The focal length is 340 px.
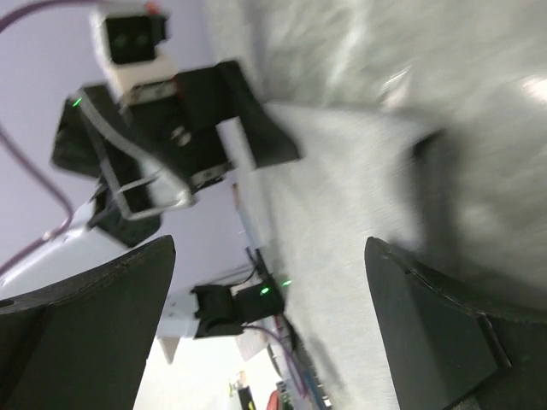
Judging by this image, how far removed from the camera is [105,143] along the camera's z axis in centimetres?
24.4

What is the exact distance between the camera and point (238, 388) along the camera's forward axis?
7.985ft

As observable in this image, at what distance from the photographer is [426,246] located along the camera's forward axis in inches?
5.32

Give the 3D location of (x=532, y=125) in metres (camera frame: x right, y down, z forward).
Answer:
(0.062, -0.019, 0.082)

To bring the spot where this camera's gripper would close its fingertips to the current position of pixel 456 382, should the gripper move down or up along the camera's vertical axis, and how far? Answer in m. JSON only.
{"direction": "down", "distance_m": 0.021}

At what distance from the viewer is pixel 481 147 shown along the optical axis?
98 mm

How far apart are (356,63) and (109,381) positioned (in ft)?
0.492

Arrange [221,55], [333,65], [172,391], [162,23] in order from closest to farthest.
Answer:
[333,65] → [162,23] → [221,55] → [172,391]

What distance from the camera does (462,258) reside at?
0.118 meters

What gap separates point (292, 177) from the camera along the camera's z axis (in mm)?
295

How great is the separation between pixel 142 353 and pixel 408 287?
0.303ft

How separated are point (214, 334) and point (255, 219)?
0.676ft

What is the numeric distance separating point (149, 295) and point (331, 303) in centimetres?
19.0

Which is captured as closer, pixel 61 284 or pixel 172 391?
pixel 61 284

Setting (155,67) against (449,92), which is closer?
(449,92)

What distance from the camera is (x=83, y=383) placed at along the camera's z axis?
0.083 metres

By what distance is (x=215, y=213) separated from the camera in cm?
83.6

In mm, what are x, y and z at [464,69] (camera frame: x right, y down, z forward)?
(53, -38, 96)

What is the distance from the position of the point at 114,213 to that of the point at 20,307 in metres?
0.308

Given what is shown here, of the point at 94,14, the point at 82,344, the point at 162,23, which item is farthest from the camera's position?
the point at 162,23

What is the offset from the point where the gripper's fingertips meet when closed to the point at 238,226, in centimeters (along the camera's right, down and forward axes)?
(-10.6, 4.4, 74.0)

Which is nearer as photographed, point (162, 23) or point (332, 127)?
point (332, 127)

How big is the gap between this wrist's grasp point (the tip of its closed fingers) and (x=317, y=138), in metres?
0.091

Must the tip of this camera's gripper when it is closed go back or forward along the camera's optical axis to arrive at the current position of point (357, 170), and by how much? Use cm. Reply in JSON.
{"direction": "forward", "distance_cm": 2.2}

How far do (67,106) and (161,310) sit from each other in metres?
0.256

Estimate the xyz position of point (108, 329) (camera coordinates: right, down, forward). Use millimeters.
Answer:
(-49, 36, 95)

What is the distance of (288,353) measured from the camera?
1.901 ft
